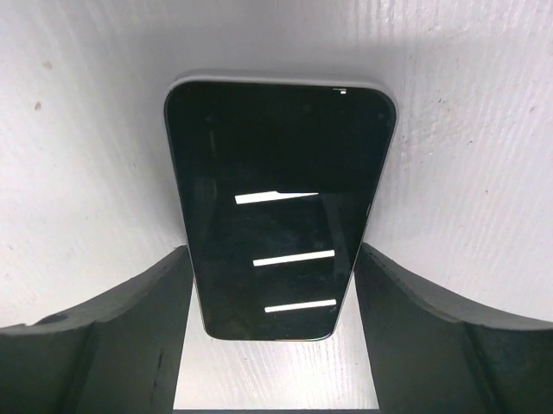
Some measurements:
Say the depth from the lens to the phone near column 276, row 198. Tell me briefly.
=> Looks like 12.4 centimetres.
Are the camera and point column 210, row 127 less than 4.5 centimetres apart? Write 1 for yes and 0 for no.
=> 0
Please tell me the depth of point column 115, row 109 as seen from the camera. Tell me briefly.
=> 11.6 centimetres from the camera.
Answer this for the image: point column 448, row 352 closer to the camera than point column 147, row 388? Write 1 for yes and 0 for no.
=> 1
